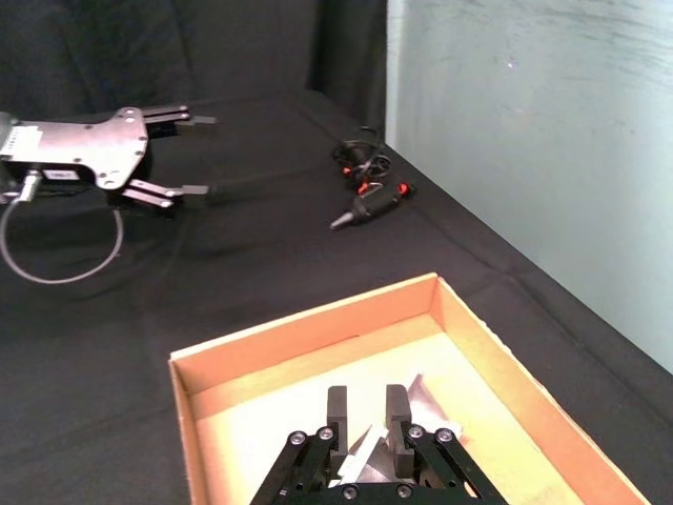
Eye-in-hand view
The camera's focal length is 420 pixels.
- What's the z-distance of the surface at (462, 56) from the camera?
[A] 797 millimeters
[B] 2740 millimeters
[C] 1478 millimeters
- A
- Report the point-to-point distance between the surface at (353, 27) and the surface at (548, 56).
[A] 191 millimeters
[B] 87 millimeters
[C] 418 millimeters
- C
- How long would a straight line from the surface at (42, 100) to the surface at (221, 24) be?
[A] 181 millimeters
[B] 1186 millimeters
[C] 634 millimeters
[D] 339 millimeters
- D
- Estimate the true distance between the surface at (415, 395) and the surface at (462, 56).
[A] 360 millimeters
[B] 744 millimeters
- B
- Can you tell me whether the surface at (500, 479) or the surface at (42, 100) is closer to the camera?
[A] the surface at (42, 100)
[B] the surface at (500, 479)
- B
